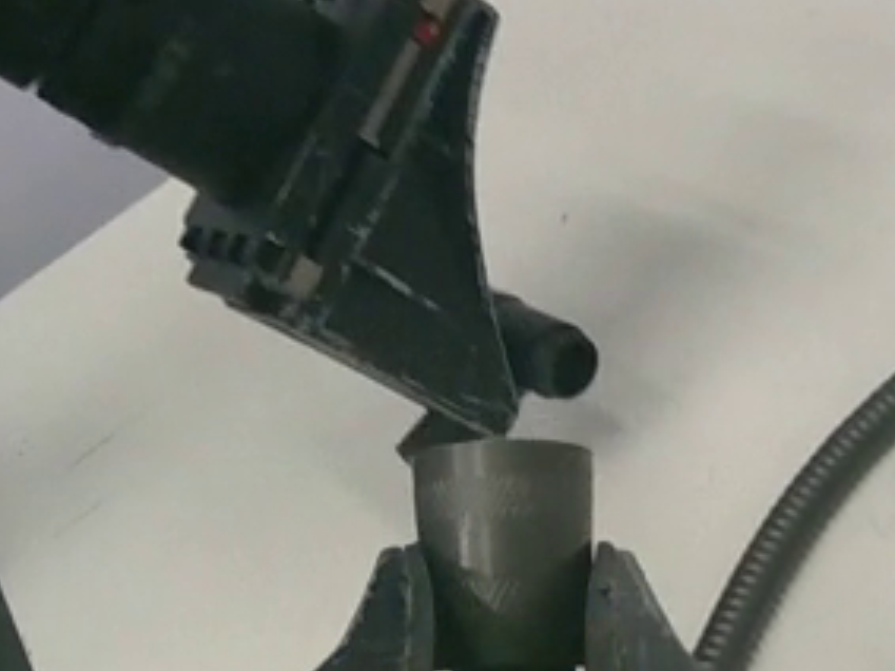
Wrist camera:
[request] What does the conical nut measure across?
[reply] 0.7 inches.
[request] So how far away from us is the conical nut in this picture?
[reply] 5.4 inches.
